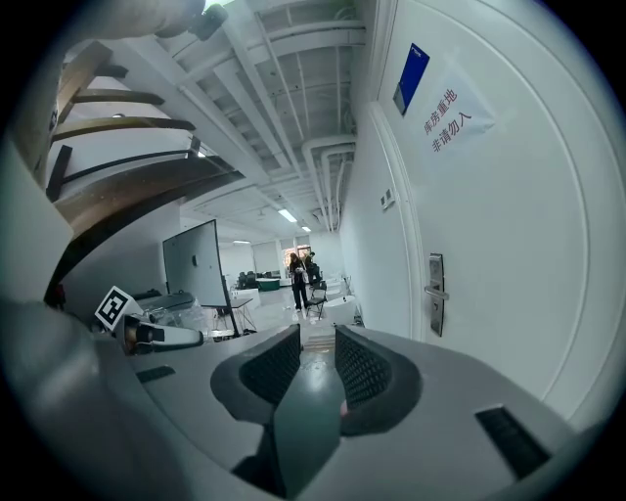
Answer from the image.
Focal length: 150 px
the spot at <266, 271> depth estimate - 4.8 metres
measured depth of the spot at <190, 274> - 1.4 metres
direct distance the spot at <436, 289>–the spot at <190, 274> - 2.1 metres
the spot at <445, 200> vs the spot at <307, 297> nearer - the spot at <445, 200>
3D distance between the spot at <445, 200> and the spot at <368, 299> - 1.8 metres
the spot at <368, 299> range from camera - 2.0 metres
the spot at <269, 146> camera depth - 1.2 metres
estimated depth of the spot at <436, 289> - 0.5 metres
